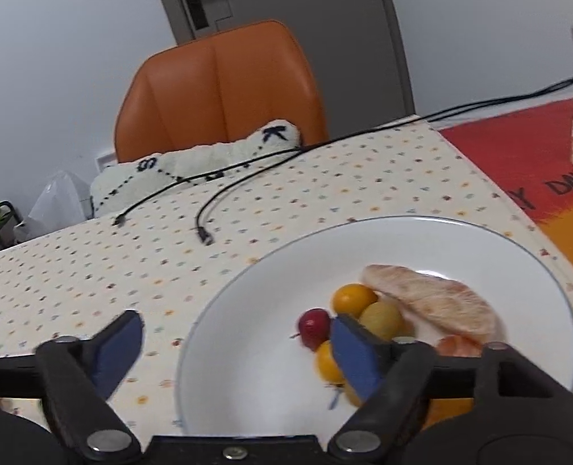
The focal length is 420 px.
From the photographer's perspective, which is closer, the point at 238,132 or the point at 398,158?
the point at 398,158

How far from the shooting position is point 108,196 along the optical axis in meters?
0.82

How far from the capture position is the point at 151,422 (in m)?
0.23

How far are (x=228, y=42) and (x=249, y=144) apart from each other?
0.25 m

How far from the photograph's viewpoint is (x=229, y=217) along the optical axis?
0.43m

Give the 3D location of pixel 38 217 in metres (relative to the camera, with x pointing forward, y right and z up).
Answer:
(1.472, -0.970, 0.056)

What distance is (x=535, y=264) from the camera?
207 millimetres

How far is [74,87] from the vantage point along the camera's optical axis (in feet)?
4.96

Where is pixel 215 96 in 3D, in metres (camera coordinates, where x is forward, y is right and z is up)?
(0.862, -0.146, 0.290)

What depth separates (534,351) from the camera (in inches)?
7.07

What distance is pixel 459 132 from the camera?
1.506 ft

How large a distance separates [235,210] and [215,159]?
37.5cm

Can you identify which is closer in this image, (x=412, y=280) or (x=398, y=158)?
(x=412, y=280)

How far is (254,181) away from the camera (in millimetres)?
488

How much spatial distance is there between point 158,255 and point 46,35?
1.53 metres

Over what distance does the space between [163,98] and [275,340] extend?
751 mm

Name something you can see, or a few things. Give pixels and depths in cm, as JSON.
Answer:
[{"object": "yellow fruit", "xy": [353, 299], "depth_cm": 24.5}, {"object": "pomelo segment", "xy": [434, 301], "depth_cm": 21.5}, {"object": "plate", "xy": [223, 313], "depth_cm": 25.1}, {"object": "red cherry", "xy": [312, 325], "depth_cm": 23.7}, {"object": "green fruit", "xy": [381, 318], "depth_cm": 22.3}]

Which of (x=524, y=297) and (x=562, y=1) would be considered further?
(x=562, y=1)
